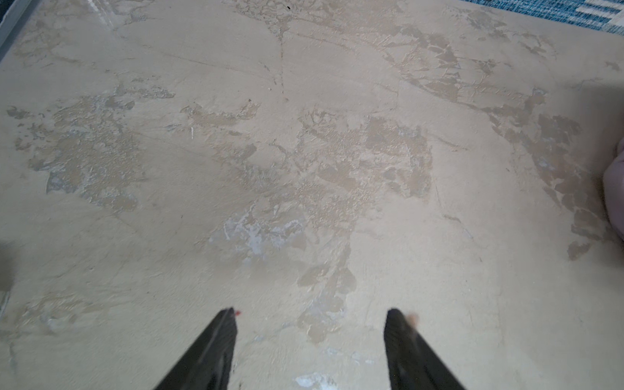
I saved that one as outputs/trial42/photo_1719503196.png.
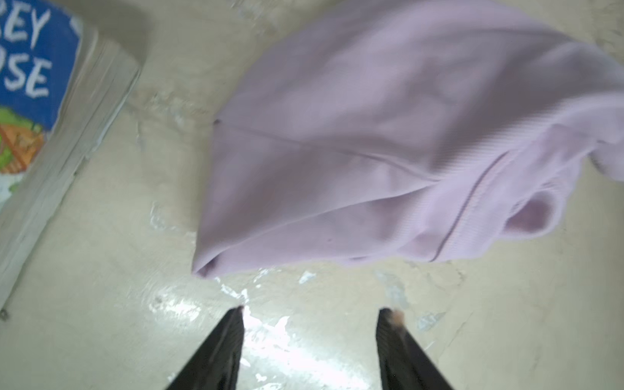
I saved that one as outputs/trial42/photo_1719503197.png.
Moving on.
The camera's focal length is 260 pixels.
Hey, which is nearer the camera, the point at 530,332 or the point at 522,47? The point at 522,47.
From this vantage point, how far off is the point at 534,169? About 134 millimeters.
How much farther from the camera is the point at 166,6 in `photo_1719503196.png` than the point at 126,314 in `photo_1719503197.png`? 114 millimeters.
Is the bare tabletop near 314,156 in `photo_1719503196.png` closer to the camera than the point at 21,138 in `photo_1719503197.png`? No.
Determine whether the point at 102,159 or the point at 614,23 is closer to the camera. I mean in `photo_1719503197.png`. The point at 102,159.
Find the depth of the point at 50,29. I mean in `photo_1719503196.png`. About 248 millimeters.
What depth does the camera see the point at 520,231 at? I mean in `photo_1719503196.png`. About 259 millimeters.
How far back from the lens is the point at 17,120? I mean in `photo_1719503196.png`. About 217 millimeters.
